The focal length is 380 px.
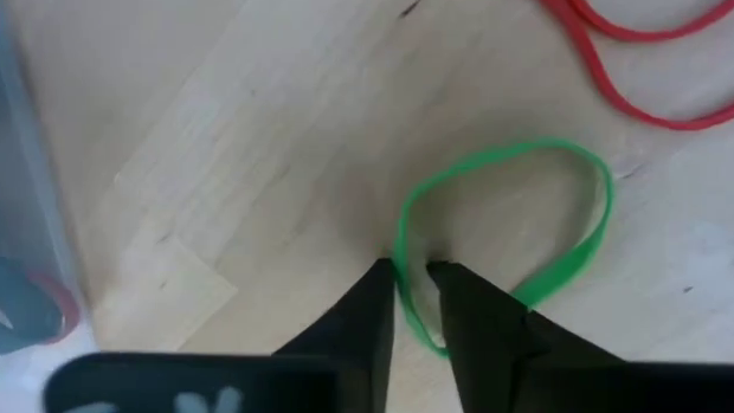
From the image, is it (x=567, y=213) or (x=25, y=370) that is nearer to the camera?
(x=567, y=213)

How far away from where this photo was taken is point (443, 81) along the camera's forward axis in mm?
87

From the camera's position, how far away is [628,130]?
87mm

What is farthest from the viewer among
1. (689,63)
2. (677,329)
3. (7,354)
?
(7,354)

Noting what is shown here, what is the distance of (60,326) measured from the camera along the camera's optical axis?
0.122m

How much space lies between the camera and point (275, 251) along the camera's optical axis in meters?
0.106

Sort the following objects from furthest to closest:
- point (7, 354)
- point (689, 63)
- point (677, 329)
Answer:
point (7, 354) > point (677, 329) > point (689, 63)

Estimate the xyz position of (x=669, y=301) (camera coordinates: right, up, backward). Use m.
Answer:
(0.081, -0.025, -0.101)

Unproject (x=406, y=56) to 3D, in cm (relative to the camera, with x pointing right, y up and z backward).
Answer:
(0.9, 3.3, -8.5)

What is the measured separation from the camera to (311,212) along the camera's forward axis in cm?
10.1

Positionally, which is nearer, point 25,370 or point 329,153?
point 329,153

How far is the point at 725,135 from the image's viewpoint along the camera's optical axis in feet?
0.280

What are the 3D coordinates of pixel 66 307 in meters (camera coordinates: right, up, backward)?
(-0.094, -0.032, -0.119)

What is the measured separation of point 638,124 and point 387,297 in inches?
2.72

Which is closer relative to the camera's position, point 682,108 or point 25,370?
point 682,108

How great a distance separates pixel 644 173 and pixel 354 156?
69 millimetres

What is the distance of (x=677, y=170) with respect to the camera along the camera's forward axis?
0.089 m

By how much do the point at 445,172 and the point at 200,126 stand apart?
2.43 inches

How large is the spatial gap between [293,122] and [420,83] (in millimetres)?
32

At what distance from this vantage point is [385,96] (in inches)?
3.50

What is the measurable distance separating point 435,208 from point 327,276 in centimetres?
3.6

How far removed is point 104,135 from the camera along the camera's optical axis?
9.8 centimetres

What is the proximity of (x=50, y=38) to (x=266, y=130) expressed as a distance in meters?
0.055
